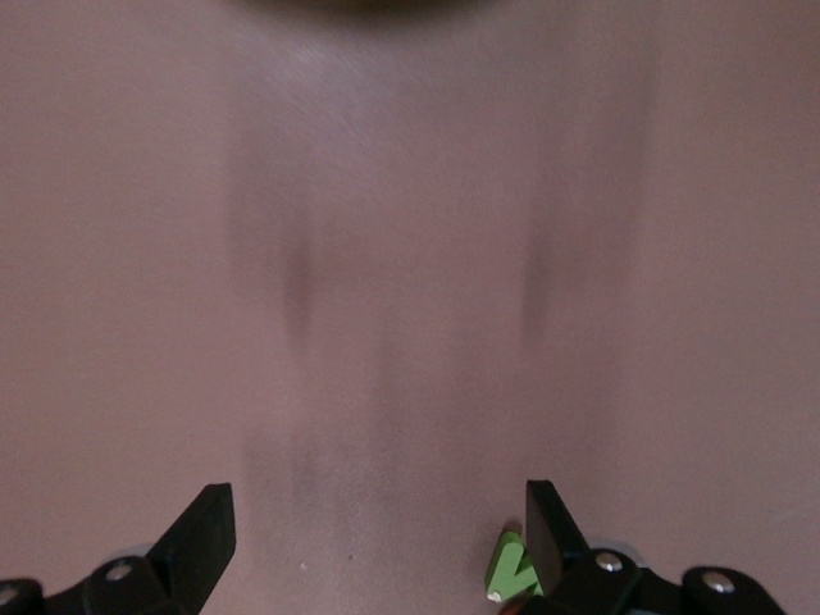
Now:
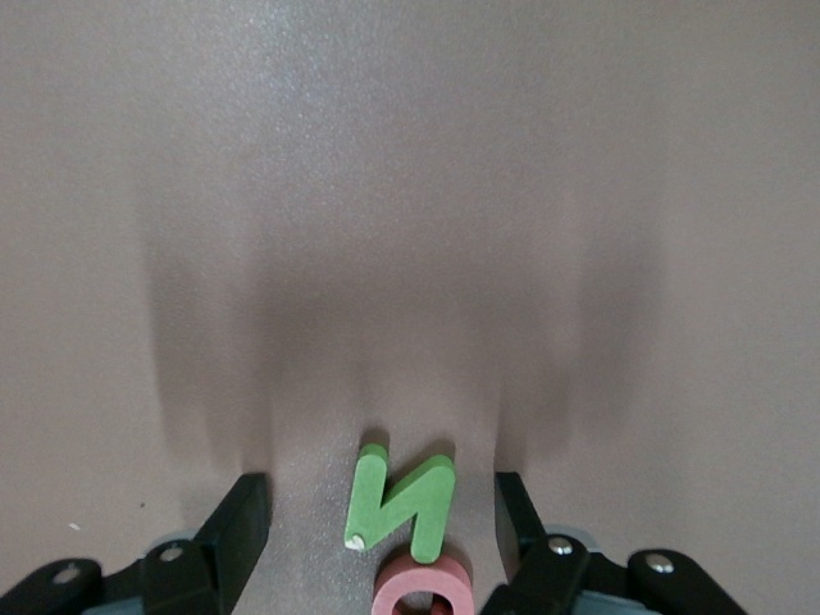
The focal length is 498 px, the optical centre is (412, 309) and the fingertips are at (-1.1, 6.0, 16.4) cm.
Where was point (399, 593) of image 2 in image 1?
out of view
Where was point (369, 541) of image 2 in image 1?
[504, 595]
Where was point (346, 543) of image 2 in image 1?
[488, 596]
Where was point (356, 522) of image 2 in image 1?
[497, 584]
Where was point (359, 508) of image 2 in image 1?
[499, 576]
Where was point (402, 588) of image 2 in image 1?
out of view
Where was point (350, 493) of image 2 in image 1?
[494, 568]
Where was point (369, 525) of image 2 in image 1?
[506, 586]
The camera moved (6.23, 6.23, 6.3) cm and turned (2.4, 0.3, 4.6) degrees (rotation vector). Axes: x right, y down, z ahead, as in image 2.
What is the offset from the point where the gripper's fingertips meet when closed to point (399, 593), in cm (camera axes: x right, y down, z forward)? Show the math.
Same point in image 1: out of view, so can't triangulate
Depth: about 15.0 cm
Right of the camera = (x - centre x) * depth / focal length = (399 - 412) * 15.0 / 498 = -0.4 cm
Down from the camera = (y - centre y) * depth / focal length = (593 - 309) * 15.0 / 498 = 8.6 cm
From the fingertips = (right, down, depth) - fingertips = (-0.4, 8.6, 15.0) - (-1.1, 6.0, 16.4) = (0.7, 2.6, -1.4) cm
Between the fingers? no
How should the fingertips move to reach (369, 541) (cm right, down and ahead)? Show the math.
Same point in image 1: (504, 595)
Lens distortion: small
Corrected for the turn = (504, 595) rotated by (-2.4, -0.3, -4.6) degrees = (528, 615)
Disparity in x = 528 - 369 = 159 px
Pixels from centre = 528 - 412 = 116 px
Depth = (focal length * move right - pixels from centre * move ahead) / disparity = (498 * 6.23 - 116 * 6.3) / 159 = (3102.54 - 730.8) / 159 = 2371.74 / 159 = 14.9 cm
Right of the camera = (x - centre x) * depth / focal length = (369 - 412) * 14.9 / 498 = -1.3 cm
Down from the camera = (y - centre y) * depth / focal length = (541 - 309) * 14.9 / 498 = 6.9 cm
From the fingertips = (right, down, depth) - fingertips = (-1.3, 6.9, 14.9) - (-1.1, 6.0, 16.4) = (-0.2, 0.9, -1.5) cm
Between the fingers? yes
